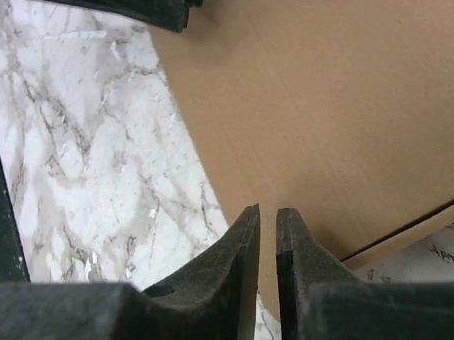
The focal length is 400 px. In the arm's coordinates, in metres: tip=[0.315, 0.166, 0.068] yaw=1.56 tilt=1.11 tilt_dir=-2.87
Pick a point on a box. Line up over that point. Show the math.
Box: at (375, 78)
Where the gripper would land: (294, 215)
Offset right in the picture ~ 0.038 m
Offset up in the picture ~ 0.052 m
Picture right, in the arm's axes = (cos(yaw), sin(yaw)) = (cos(1.56), sin(1.56)) = (0.011, 1.000)
Picture up, in the arm's axes = (-sin(yaw), cos(yaw)) = (-1.000, 0.011)
Move = offset right * picture right + offset up * picture up = 0.038 * (0.011, 1.000) + 0.052 * (-1.000, 0.011) = (-0.052, 0.039) m
New position = tip + move = (0.315, 0.166) + (-0.052, 0.039) = (0.263, 0.205) m
Length of the move = sqrt((-0.052)**2 + 0.039**2) = 0.065 m
Lined up before moving (within 0.02 m)? 0.065 >= 0.02, so no
